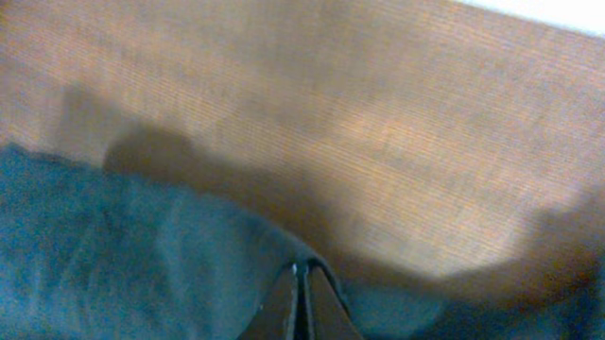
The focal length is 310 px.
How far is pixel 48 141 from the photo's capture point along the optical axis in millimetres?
240

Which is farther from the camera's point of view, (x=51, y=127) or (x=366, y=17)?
(x=51, y=127)

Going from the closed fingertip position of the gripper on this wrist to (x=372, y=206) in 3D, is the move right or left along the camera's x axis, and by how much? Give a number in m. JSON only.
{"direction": "right", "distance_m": 0.044}

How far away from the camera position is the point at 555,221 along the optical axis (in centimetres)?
16.3

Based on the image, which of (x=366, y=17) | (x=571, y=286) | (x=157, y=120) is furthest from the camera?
(x=157, y=120)

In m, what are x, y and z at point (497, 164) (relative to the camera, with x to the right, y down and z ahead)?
(0.112, -0.003, 0.173)

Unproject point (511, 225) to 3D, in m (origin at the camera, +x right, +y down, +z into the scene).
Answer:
(0.117, 0.031, 0.167)

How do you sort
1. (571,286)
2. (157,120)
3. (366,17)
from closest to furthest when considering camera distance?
1. (571,286)
2. (366,17)
3. (157,120)

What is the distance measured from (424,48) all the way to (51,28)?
11.62 inches

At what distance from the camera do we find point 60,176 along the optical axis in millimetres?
227

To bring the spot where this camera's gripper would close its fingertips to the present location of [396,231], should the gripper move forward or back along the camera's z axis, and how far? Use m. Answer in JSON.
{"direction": "forward", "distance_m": 0.084}

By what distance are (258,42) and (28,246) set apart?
0.220 m

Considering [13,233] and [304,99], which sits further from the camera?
[13,233]

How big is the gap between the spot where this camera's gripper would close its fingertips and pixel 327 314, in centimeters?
3.3

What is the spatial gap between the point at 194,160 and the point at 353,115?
111 millimetres

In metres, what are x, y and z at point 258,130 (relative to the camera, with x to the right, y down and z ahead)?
(-0.027, -0.026, 0.204)

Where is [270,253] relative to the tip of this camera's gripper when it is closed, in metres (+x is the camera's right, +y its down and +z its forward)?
(-0.016, 0.013, 0.081)

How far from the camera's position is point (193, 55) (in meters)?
0.222

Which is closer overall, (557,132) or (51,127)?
(557,132)

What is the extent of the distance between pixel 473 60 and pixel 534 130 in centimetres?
5.3

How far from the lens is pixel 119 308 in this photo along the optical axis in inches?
7.61

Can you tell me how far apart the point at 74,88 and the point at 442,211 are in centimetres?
28.3

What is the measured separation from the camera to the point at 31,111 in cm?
24.7

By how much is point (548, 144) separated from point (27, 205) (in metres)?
0.348

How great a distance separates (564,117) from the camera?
169 millimetres

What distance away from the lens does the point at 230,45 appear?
217 mm

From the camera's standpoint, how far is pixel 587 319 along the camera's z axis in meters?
0.147
